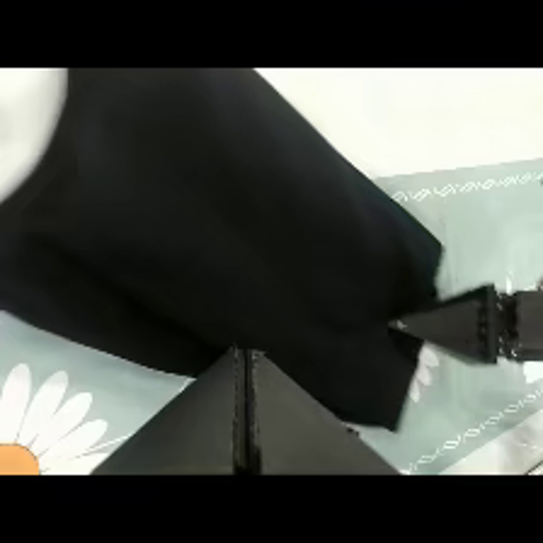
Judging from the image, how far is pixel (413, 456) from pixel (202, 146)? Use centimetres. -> Close to 30.9 cm.
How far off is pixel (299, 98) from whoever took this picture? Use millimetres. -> Maybe 412 mm.
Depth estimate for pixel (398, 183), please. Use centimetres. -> Depth: 47.4 cm.
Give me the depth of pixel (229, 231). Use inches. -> About 14.9 in.
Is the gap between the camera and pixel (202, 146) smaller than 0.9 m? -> yes
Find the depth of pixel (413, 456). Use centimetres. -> It's about 48.5 cm away.
